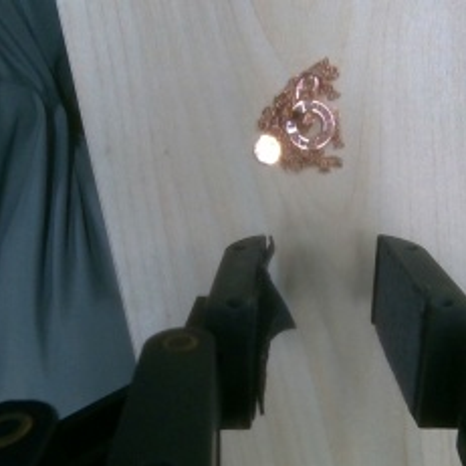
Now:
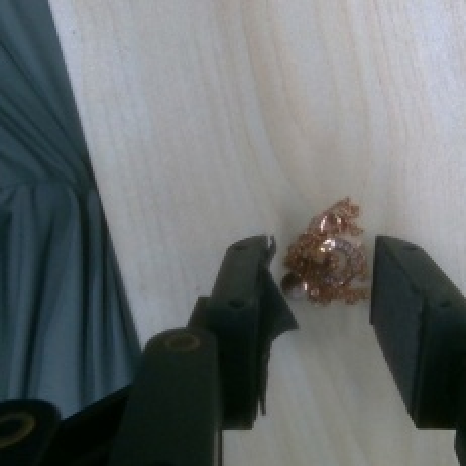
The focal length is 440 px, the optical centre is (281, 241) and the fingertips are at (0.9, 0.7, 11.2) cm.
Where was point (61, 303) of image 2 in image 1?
[21, 211]
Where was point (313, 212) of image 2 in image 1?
[291, 75]
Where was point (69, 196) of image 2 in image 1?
[35, 103]
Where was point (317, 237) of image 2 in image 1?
[294, 100]
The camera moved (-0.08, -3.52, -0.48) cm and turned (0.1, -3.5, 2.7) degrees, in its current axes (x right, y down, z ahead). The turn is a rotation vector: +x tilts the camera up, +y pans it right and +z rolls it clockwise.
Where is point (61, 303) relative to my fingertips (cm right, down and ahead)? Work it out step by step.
In image 1: (21, 211)
Lens distortion: small
Without the rotation = (21, 211) rotated by (-0.1, 3.5, -2.7) degrees = (55, 224)
Parallax in y = 224 - 303 = -79 px
Pixels from centre = 224 - 241 = -17 px
Depth = (focal length × move down - pixels from centre × move ahead) / parallax = (440 × (-3.52) - (-17) × (-0.48)) / (-79) = (-1548.8 - 8.16) / (-79) = -1556.96 / (-79) = 19.7 cm
Right of the camera = (x - centre x) × depth / focal length = (61 - 281) × 19.7 / 440 = -9.8 cm
Down from the camera = (y - centre y) × depth / focal length = (303 - 241) × 19.7 / 440 = 2.8 cm
Offset = (right, down, depth) - fingertips = (-9.8, 2.8, 19.7) - (0.9, 0.7, 11.2) = (-10.7, 2.1, 8.5) cm
Would closing now pinch that exact spot? no
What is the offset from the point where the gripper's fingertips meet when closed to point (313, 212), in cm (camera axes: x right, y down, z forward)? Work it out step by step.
In image 1: (291, 75)
Lens distortion: small
Without the rotation = (291, 75) rotated by (-0.1, 3.5, -2.7) degrees = (310, 75)
Parallax in y = 75 - 212 = -137 px
Pixels from centre = 75 - 241 = -166 px
Depth = (focal length × move down - pixels from centre × move ahead) / parallax = (440 × (-3.52) - (-166) × (-0.48)) / (-137) = (-1548.8 - 79.68) / (-137) = -1628.48 / (-137) = 11.9 cm
Right of the camera = (x - centre x) × depth / focal length = (313 - 281) × 11.9 / 440 = 0.9 cm
Down from the camera = (y - centre y) × depth / focal length = (212 - 241) × 11.9 / 440 = -0.8 cm
Offset = (right, down, depth) - fingertips = (0.9, -0.8, 11.9) - (0.9, 0.7, 11.2) = (0.0, -1.5, 0.7) cm
Would closing now pinch that exact spot? maybe
